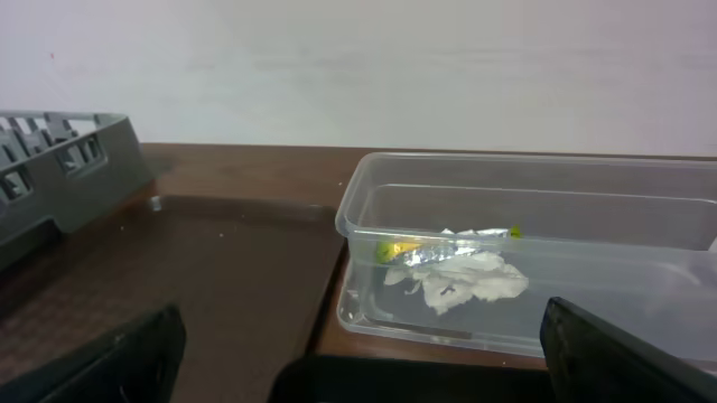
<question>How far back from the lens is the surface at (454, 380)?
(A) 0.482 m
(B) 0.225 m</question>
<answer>(B) 0.225 m</answer>
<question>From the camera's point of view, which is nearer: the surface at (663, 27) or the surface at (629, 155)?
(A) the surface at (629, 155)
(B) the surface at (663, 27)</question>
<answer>(B) the surface at (663, 27)</answer>
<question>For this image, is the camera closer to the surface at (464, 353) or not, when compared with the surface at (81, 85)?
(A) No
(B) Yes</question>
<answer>(B) Yes</answer>
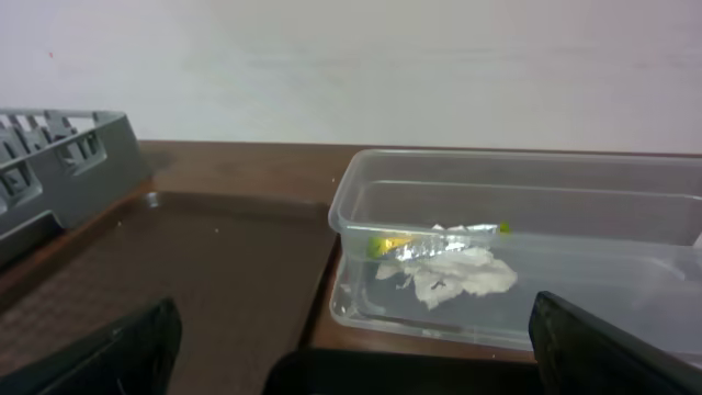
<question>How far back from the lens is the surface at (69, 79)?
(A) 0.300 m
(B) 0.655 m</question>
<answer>(B) 0.655 m</answer>
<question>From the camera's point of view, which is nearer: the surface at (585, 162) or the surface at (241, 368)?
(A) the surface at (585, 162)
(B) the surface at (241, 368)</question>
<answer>(B) the surface at (241, 368)</answer>
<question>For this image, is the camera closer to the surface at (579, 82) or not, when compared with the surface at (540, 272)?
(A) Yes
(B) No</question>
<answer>(B) No</answer>
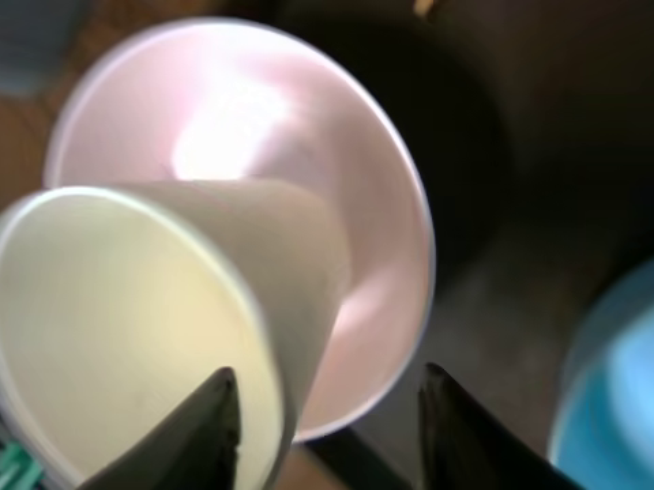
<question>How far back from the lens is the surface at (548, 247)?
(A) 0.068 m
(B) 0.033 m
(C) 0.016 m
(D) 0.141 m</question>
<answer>(D) 0.141 m</answer>
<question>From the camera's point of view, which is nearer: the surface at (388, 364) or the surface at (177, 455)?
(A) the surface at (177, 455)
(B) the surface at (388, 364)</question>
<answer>(A) the surface at (177, 455)</answer>
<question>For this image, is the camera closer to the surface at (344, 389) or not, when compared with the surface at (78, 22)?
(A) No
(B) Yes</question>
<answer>(B) Yes</answer>
